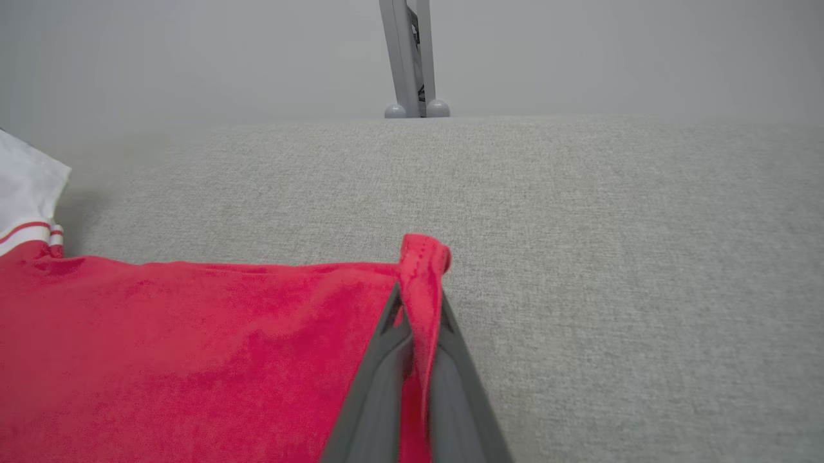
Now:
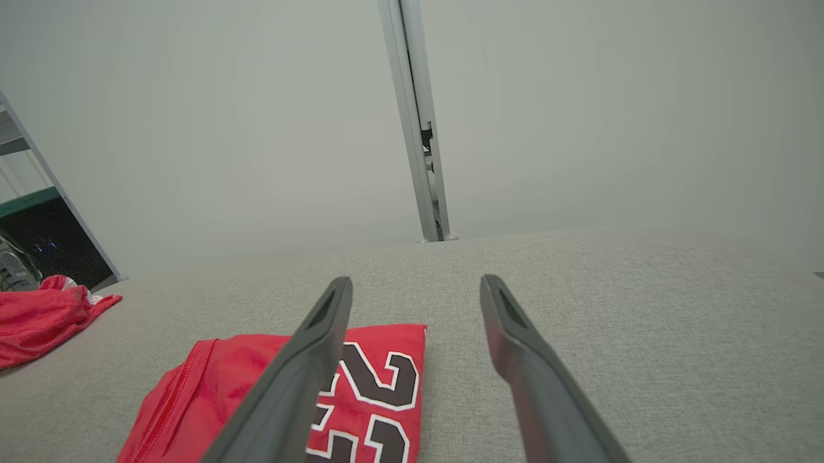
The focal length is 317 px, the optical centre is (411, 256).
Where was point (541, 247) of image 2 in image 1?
[579, 155]
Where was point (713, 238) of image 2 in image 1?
out of view
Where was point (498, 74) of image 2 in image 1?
out of view
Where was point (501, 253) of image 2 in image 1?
[503, 162]
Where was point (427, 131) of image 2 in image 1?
out of view
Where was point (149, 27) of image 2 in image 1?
out of view
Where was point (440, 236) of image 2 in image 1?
[422, 102]
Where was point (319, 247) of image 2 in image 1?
[251, 108]
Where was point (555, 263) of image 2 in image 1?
[605, 200]
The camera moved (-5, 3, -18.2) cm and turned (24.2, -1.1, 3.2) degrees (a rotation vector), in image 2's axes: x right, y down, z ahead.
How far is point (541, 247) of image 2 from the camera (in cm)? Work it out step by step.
In image 1: (579, 155)
Lens distortion: small
Corrected for the turn = (579, 155) rotated by (-24.2, 1.1, -3.2) degrees = (577, 283)
Disparity in x = 577 - 541 = 36 px
Pixels from centre = 577 - 411 = 166 px
Depth = (focal length * move right - pixels from centre * move ahead) / disparity = (317 * (-5) - 166 * (-18.2)) / 36 = (-1585 - (-3021.2)) / 36 = 1436.2 / 36 = 39.9 cm
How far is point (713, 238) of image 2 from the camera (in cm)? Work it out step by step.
In image 1: out of view, so can't triangulate
Depth: about 35.8 cm
